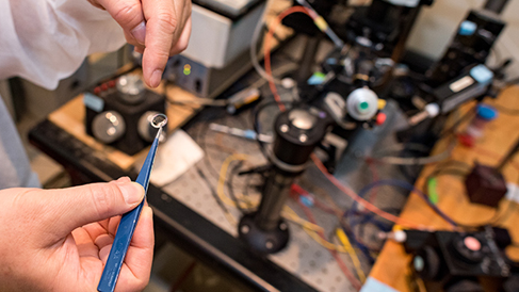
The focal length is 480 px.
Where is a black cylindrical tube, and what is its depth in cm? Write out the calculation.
Pixel: (273, 199)
Endpoints: (262, 229), (284, 173)
Size in pixels = √((284 − 262)² + (229 − 173)²) = 60 px
Actual size ≈ 6.5 cm
Depth = focal length × actual size ÷ size in pixels = 480 × 6.5 ÷ 60 = 52.0 cm
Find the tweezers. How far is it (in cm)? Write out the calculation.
Pixel: (129, 219)
Endpoints: (106, 291), (163, 114)
Size in pixels = √((163 − 106)² + (291 − 114)²) = 186 px
Actual size ≈ 12.7 cm
Depth = focal length × actual size ÷ size in pixels = 480 × 12.7 ÷ 186 = 32.8 cm
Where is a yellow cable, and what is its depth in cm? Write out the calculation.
Pixel: (351, 254)
Endpoints: (338, 228), (363, 282)
Size in pixels = √((363 − 338)² + (282 − 228)²) = 60 px
Actual size ≈ 7.0 cm
Depth = focal length × actual size ÷ size in pixels = 480 × 7.0 ÷ 60 = 56.0 cm
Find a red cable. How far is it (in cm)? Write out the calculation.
Pixel: (363, 200)
Endpoints: (311, 159), (424, 229)
Size in pixels = √((424 − 311)² + (229 − 159)²) = 133 px
Actual size ≈ 16.6 cm
Depth = focal length × actual size ÷ size in pixels = 480 × 16.6 ÷ 133 = 59.9 cm
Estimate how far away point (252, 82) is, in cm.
75.2
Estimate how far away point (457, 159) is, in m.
0.666
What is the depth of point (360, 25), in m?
0.590
